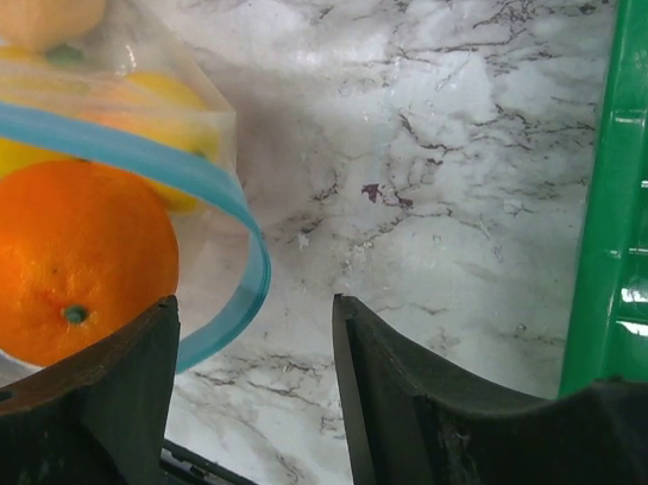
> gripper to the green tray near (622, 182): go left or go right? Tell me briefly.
Right, that's it.
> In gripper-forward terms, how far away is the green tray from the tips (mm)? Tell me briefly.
16mm.
